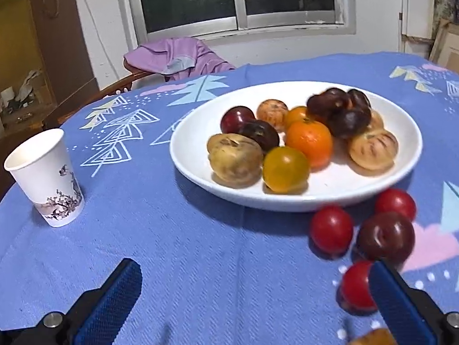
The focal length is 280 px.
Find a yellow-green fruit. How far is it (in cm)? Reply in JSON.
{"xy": [285, 170], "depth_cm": 21.1}
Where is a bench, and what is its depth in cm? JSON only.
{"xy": [213, 338], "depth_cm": 14.7}
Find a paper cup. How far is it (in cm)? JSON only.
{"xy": [45, 177], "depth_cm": 20.5}
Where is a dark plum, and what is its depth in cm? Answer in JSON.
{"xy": [386, 236], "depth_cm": 15.5}
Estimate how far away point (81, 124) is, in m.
0.450
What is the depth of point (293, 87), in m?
0.373
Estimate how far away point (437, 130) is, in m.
0.306
